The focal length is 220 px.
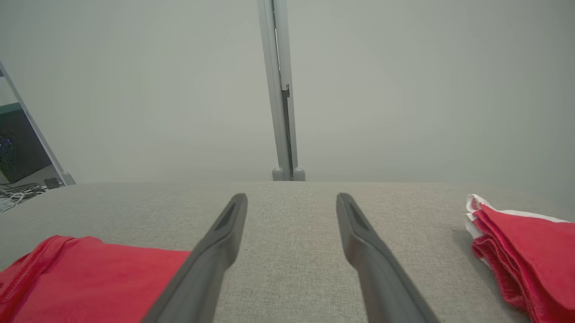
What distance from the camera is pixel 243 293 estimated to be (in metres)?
0.216

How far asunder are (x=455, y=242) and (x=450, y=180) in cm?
52.9

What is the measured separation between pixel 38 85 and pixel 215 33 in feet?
2.491

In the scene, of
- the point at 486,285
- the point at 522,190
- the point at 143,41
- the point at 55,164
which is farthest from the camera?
the point at 55,164

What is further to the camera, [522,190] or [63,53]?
[63,53]

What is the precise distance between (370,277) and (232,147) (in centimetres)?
74.4

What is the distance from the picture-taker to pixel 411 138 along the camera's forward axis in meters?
0.638

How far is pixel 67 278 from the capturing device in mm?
200

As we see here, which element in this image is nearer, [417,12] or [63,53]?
[417,12]

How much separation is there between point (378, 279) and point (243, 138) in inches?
28.38

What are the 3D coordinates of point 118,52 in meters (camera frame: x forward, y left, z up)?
(0.678, 0.524, 0.395)

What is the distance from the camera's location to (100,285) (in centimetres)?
19.4

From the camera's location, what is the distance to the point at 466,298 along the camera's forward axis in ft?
0.635

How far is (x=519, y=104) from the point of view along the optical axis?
21.27 inches

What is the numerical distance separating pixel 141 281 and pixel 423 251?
290 mm

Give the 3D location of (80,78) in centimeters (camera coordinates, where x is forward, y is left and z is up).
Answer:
(74.3, 71.0, 34.8)

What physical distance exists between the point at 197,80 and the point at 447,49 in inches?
26.78

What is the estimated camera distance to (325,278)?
222 mm

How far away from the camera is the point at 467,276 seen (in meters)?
0.213

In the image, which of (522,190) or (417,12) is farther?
(417,12)

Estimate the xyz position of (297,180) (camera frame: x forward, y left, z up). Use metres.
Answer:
(0.768, -0.039, -0.005)

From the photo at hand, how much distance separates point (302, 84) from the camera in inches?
24.59

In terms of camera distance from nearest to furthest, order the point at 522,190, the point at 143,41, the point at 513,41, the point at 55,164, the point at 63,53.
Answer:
the point at 522,190
the point at 513,41
the point at 143,41
the point at 63,53
the point at 55,164
